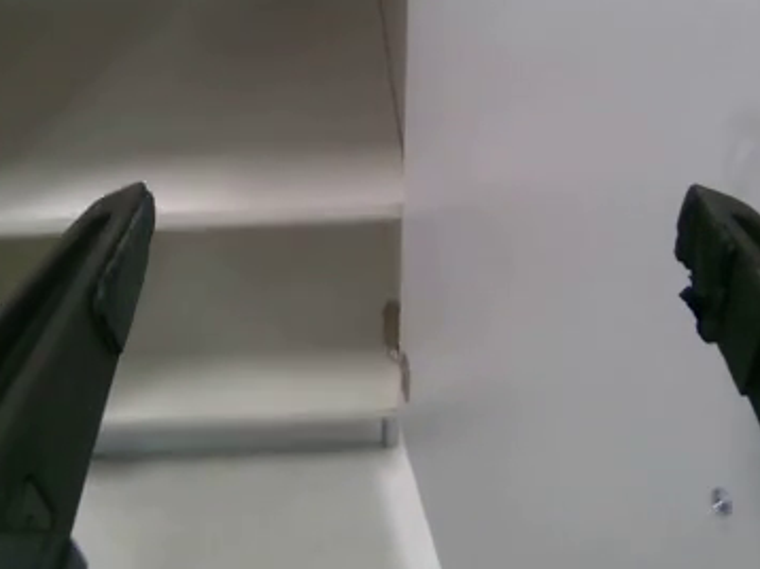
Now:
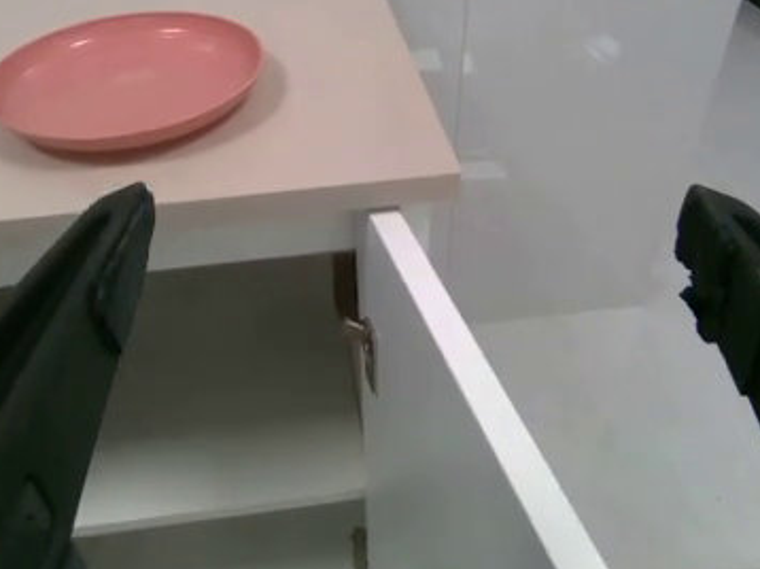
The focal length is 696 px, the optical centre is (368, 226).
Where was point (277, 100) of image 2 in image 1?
out of view
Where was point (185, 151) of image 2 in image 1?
out of view
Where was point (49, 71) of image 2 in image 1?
out of view
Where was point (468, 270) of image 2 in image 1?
hidden
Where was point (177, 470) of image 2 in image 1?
[206, 174]
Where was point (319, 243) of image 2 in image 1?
out of view
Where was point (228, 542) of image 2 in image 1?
[254, 328]
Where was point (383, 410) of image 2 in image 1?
out of view
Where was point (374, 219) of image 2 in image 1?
out of view
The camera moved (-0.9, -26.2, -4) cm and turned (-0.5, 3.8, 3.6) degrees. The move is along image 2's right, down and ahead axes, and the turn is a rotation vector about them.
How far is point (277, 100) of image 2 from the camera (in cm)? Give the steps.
In image 1: out of view, so can't triangulate
Depth by eye ≈ 43.0 cm
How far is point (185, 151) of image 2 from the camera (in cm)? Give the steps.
In image 1: out of view, so can't triangulate
Depth by eye ≈ 38.8 cm
